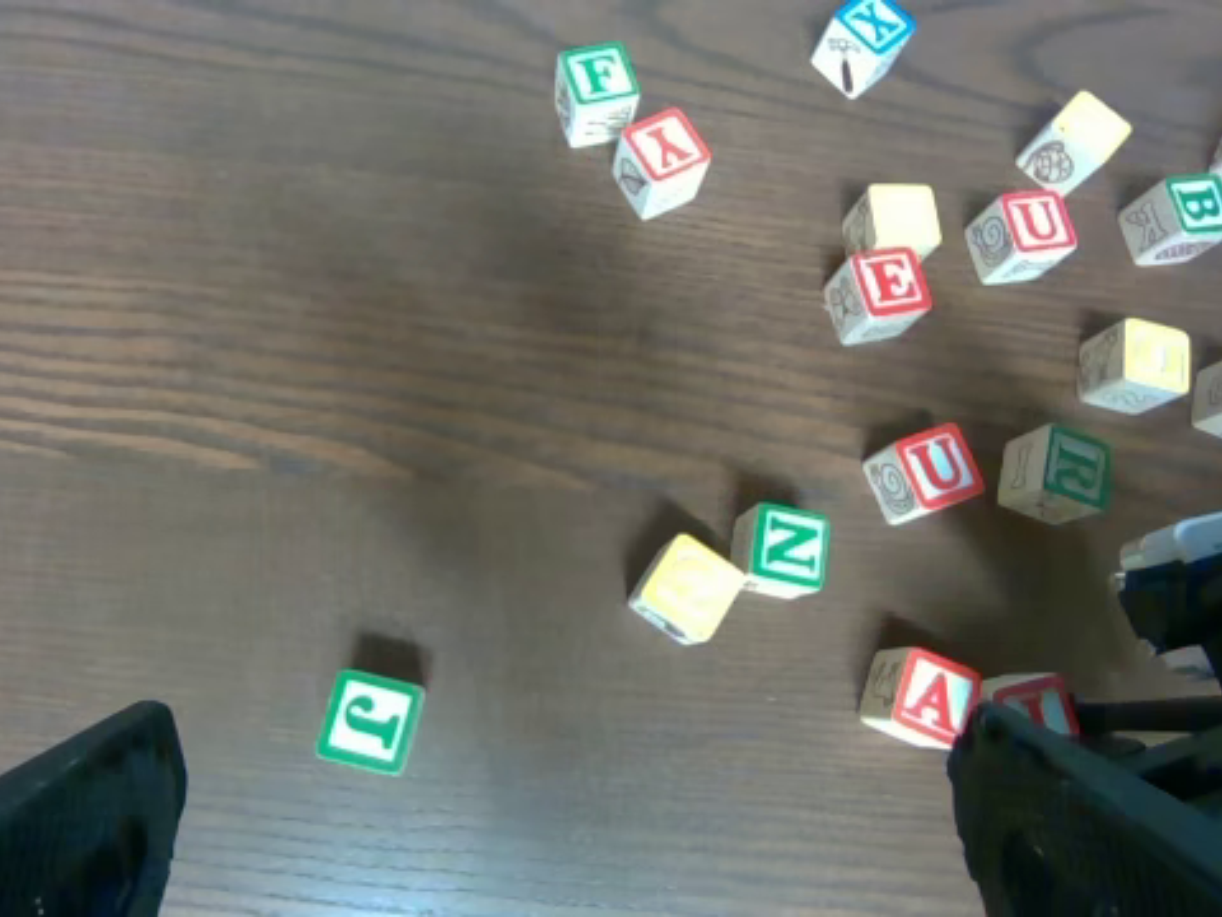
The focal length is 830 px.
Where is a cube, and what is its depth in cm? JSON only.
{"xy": [920, 696], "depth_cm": 30.6}
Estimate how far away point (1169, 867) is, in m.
0.062
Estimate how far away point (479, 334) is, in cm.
36.0
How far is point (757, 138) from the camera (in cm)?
40.1
